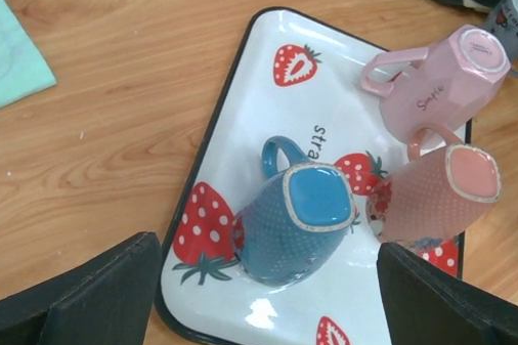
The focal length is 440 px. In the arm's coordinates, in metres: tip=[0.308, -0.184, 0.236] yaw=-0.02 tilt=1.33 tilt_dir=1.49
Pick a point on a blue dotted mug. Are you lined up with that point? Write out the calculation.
Blue dotted mug: pixel (290, 226)
Spot straight below the gripper: (200, 332)
Gap right in the image ~ 0.045 m
Gap up in the image ~ 0.058 m
Image right, in the arm's axes = (cos(yaw), sin(yaw)) = (cos(-0.02), sin(-0.02)) = (1.000, -0.020)
Image up, in the arm's axes = (-sin(yaw), cos(yaw)) = (0.020, 1.000)
Move = gap right * image right + gap up * image up = 0.045 * (1.000, -0.020) + 0.058 * (0.020, 1.000) = (0.046, 0.057) m
New position = tip + move = (0.308, -0.184) + (0.046, 0.057) = (0.354, -0.127) m
Length of the move = sqrt(0.046**2 + 0.057**2) = 0.073 m
Lined up (within 0.02 m)? 0.073 >= 0.02, so no
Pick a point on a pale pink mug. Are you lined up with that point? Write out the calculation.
Pale pink mug: pixel (438, 193)
Spot straight below the gripper: (200, 332)
Gap right in the image ~ 0.167 m
Gap up in the image ~ 0.100 m
Image right, in the arm's axes = (cos(yaw), sin(yaw)) = (cos(-0.02), sin(-0.02)) = (1.000, -0.020)
Image up, in the arm's axes = (-sin(yaw), cos(yaw)) = (0.020, 1.000)
Move = gap right * image right + gap up * image up = 0.167 * (1.000, -0.020) + 0.100 * (0.020, 1.000) = (0.169, 0.097) m
New position = tip + move = (0.308, -0.184) + (0.169, 0.097) = (0.477, -0.087) m
Length of the move = sqrt(0.169**2 + 0.097**2) = 0.195 m
Lined up (within 0.02 m)? 0.195 >= 0.02, so no
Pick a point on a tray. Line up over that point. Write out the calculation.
Tray: pixel (305, 103)
Spot straight below the gripper: (200, 332)
Gap right in the image ~ 0.088 m
Gap up in the image ~ 0.231 m
Image right, in the arm's axes = (cos(yaw), sin(yaw)) = (cos(-0.02), sin(-0.02)) = (1.000, -0.020)
Image up, in the arm's axes = (-sin(yaw), cos(yaw)) = (0.020, 1.000)
Move = gap right * image right + gap up * image up = 0.088 * (1.000, -0.020) + 0.231 * (0.020, 1.000) = (0.093, 0.229) m
New position = tip + move = (0.308, -0.184) + (0.093, 0.229) = (0.401, 0.045) m
Length of the move = sqrt(0.093**2 + 0.229**2) = 0.247 m
Already lined up (within 0.02 m)? 0.247 >= 0.02, so no
